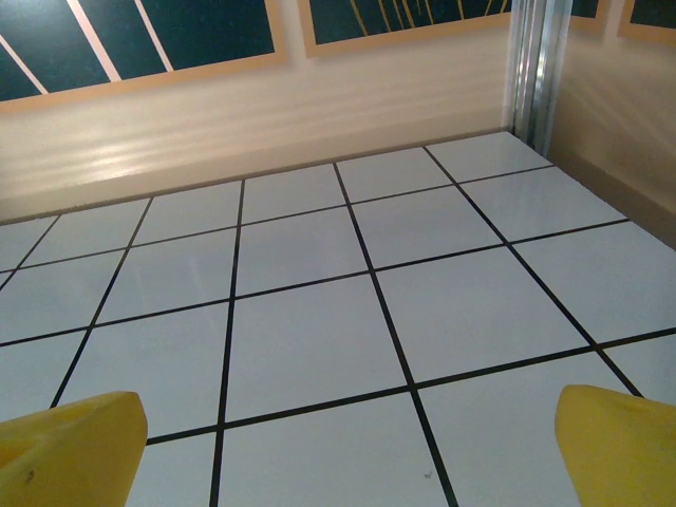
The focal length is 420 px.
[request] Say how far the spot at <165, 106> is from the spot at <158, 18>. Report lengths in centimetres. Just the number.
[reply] 8.1
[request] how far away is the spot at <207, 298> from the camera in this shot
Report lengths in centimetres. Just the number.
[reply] 29.7
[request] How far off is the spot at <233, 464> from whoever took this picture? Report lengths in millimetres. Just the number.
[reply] 195
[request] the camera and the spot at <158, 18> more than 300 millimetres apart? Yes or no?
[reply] Yes
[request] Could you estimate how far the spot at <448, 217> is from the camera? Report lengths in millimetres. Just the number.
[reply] 341
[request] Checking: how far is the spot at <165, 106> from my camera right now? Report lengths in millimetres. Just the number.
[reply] 436
